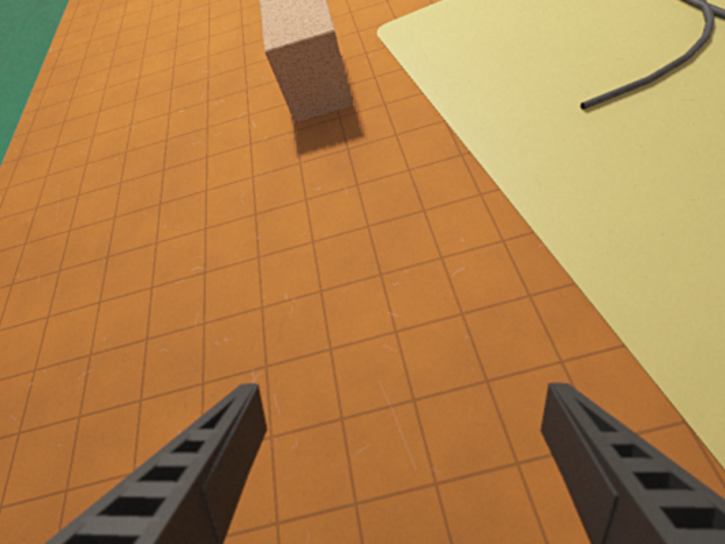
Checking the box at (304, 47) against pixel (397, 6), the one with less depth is the box at (304, 47).
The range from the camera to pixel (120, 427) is 19.6 cm.
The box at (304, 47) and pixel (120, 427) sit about 24.8 cm from each other.
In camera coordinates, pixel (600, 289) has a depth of 18.0 cm.
